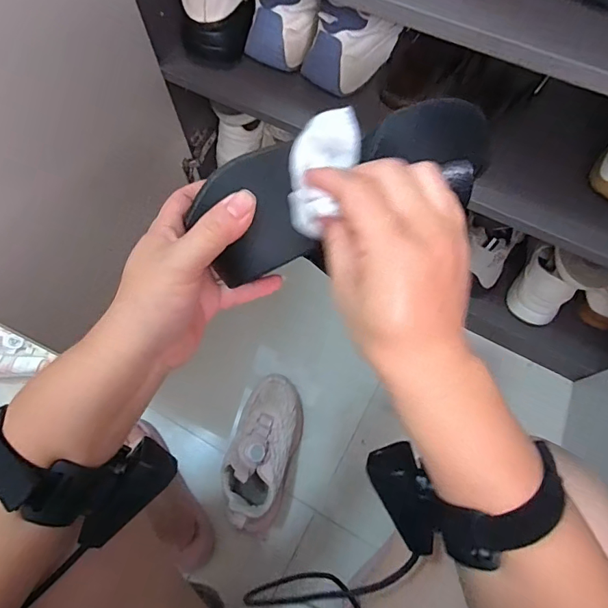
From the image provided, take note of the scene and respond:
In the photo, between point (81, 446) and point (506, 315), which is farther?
point (506, 315)

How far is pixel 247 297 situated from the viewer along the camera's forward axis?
1.066 ft

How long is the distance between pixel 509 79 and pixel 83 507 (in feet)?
2.19

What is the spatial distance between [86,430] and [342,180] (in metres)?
0.20

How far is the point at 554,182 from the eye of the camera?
65.1cm

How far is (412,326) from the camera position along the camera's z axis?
21.7 centimetres

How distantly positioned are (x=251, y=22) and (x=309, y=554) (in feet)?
2.65

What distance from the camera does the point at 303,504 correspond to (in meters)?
0.72

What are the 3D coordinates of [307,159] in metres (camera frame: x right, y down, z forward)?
(0.002, -0.085, 0.255)

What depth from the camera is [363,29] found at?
0.55m

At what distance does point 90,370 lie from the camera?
237 millimetres

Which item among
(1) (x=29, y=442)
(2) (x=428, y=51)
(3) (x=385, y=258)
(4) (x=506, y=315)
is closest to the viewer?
(3) (x=385, y=258)

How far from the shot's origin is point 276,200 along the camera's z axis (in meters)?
0.26

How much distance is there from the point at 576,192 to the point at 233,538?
752 mm

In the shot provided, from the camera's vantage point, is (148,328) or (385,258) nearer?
(385,258)

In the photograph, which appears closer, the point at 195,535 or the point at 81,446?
the point at 81,446

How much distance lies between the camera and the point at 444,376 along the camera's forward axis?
0.23 metres

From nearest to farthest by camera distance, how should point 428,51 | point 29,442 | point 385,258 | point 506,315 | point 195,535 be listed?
point 385,258 → point 29,442 → point 428,51 → point 195,535 → point 506,315

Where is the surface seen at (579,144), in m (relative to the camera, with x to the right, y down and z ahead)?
(0.393, -0.228, 0.614)

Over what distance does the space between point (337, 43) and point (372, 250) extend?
477mm

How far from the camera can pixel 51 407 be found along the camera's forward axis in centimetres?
23.3

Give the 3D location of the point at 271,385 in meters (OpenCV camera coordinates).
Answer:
(-0.057, 0.143, 0.751)

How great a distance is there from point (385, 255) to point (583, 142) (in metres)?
0.57
